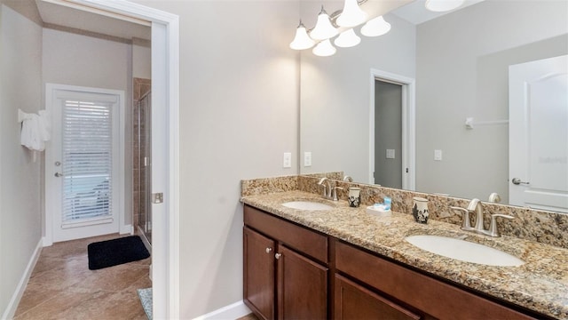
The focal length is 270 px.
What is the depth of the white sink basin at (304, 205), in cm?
197.2
